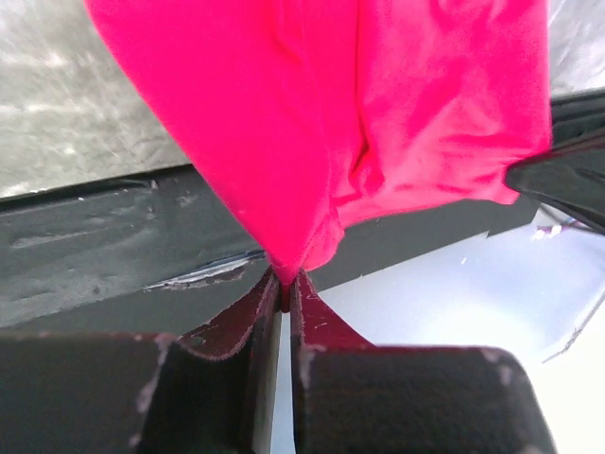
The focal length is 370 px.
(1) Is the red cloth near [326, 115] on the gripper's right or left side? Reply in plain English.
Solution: Looks like right.
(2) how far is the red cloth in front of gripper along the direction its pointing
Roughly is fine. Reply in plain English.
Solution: 9 cm or so.
